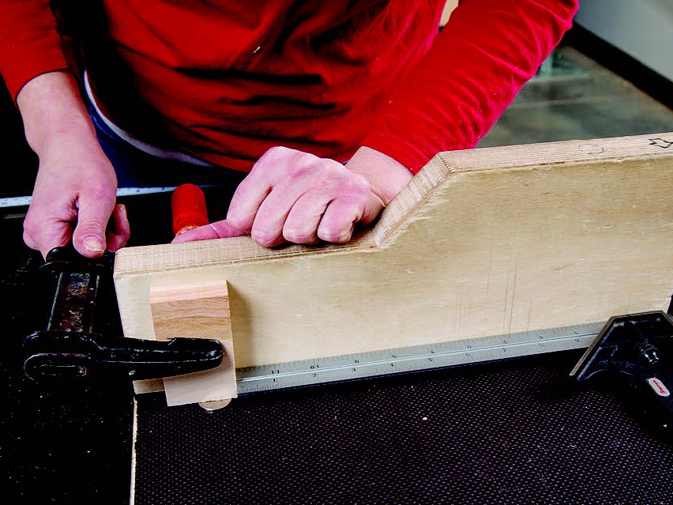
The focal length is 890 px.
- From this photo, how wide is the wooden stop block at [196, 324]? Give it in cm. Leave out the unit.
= 4.7
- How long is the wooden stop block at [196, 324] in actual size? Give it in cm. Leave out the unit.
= 7.3
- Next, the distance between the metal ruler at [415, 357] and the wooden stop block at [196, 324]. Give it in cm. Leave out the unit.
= 15.4
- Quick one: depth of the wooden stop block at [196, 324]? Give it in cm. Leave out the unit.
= 56.2
